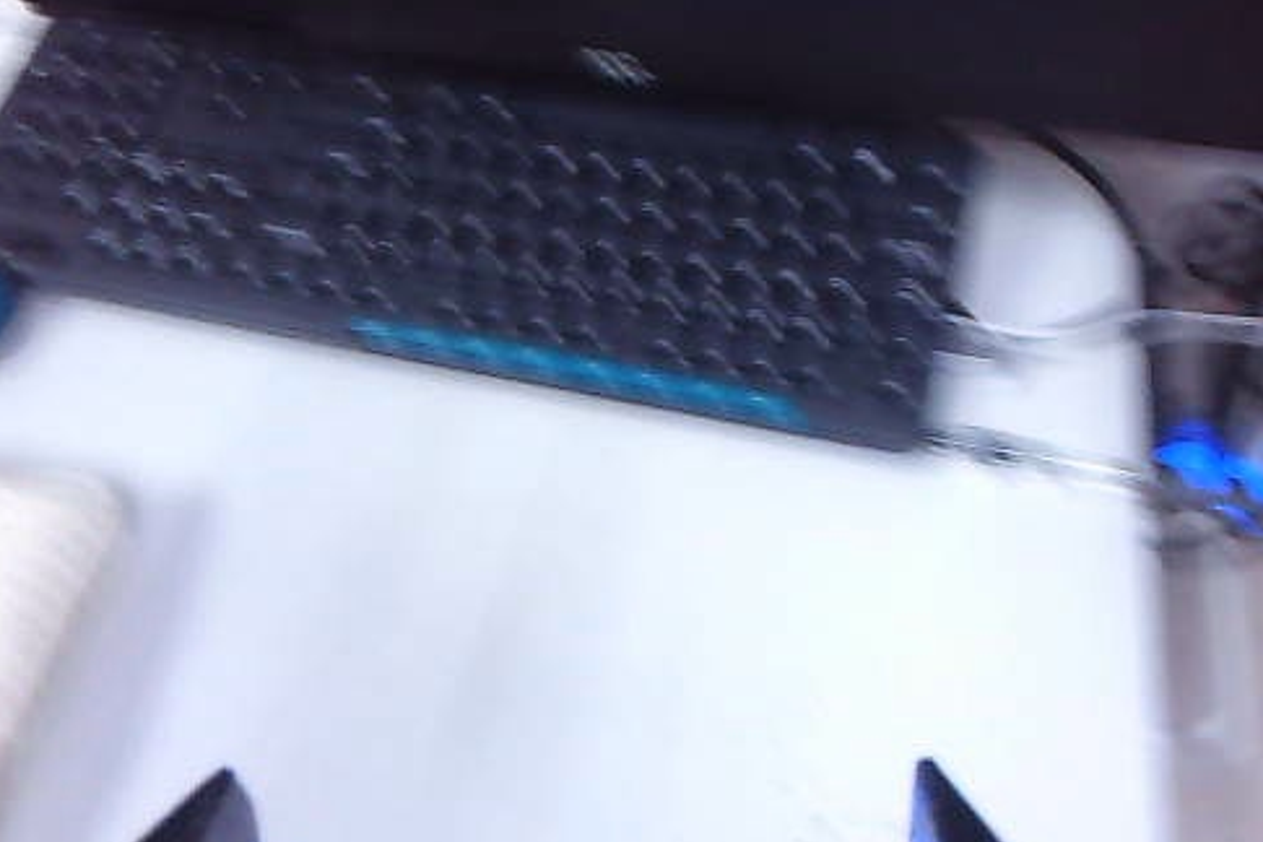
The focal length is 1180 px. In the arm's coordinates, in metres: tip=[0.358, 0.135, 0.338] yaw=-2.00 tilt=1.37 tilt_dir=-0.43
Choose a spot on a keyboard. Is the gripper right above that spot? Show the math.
Keyboard: pixel (479, 255)
Where the gripper would land: below the image
Error right in the image: about -0.091 m
Error up in the image: about 0.321 m
Image right, in the arm's axes = (cos(yaw), sin(yaw)) = (cos(-2.00), sin(-2.00)) = (-0.416, -0.909)
Image up, in the arm's axes = (-sin(yaw), cos(yaw)) = (0.909, -0.416)
Move = error right * image right + error up * image up = -0.091 * (-0.416, -0.909) + 0.321 * (0.909, -0.416) = (0.330, -0.051) m
Target = tip + move = (0.358, 0.135) + (0.330, -0.051) = (0.688, 0.084) m
Distance to move = sqrt(0.330^2 + (-0.051)^2) = 0.334 m
Lined up (within 0.02 m)? 0.334 >= 0.02, so no
